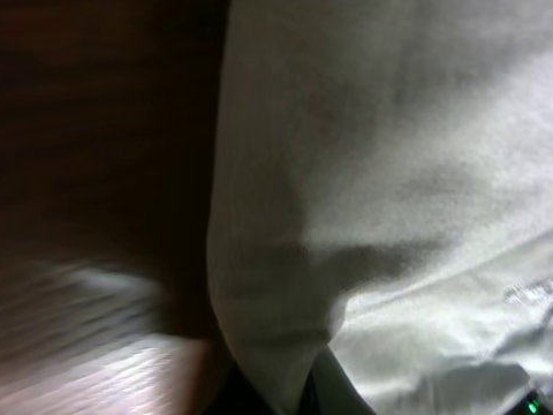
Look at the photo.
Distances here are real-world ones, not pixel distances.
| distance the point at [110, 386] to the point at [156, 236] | 3.9 cm |
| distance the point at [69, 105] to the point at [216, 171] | 2.7 cm |
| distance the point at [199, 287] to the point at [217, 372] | 3.4 cm |
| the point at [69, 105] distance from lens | 5.3 cm |
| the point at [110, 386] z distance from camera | 8.3 cm |
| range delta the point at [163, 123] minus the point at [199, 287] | -2.3 cm |
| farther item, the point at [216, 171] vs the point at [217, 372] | the point at [217, 372] |
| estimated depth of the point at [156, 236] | 7.1 cm |
